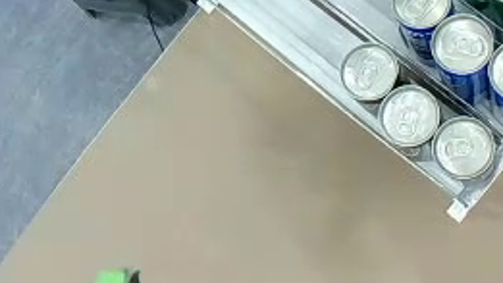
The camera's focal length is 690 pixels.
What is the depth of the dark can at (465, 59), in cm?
56.2
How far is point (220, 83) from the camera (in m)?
0.757
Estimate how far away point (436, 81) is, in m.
0.674
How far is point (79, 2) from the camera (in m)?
1.790
